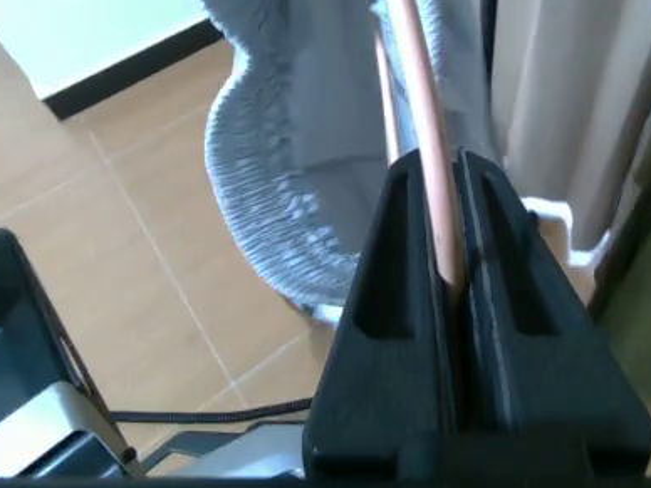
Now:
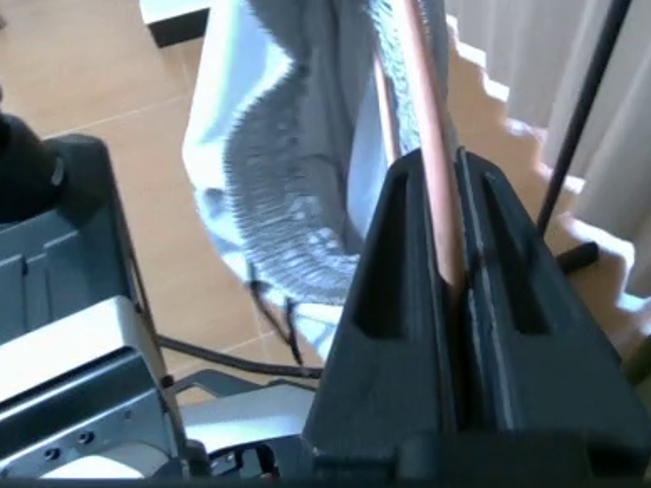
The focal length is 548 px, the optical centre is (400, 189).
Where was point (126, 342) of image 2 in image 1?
[75, 426]
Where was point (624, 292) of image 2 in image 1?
[572, 250]
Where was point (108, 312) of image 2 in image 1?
[49, 401]
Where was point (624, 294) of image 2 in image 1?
[572, 251]
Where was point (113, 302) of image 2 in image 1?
[52, 390]
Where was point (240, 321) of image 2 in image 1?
[211, 372]
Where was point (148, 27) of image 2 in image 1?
[44, 102]
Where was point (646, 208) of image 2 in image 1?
[570, 166]
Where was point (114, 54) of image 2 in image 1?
[13, 138]
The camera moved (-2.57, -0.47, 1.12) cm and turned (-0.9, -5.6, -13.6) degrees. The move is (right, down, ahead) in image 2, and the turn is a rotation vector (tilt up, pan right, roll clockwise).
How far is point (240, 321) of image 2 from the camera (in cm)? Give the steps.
Same point in image 1: (211, 372)
Lens distortion: small
Without the rotation = (211, 372) rotated by (0.9, 5.6, 13.6) degrees = (234, 315)
Parallax in x = 234 - 240 = -6 px, too small to triangulate
Depth: about 116.3 cm
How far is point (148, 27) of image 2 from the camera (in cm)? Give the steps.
Same point in image 1: (44, 102)
Lens distortion: small
Without the rotation = (44, 102) rotated by (0.9, 5.6, 13.6) degrees = (143, 27)
Parallax in x = 143 - 148 = -5 px, too small to triangulate
Depth: about 171.1 cm
